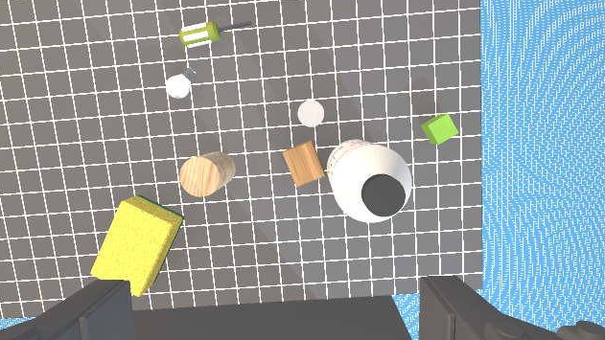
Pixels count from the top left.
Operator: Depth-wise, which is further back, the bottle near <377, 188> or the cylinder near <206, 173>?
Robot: It would be the cylinder.
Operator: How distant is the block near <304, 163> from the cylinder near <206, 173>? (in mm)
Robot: 106 millimetres
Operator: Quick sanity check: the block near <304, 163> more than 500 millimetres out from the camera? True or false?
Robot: False.
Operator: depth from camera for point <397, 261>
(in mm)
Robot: The camera is 418 millimetres from point <397, 261>.
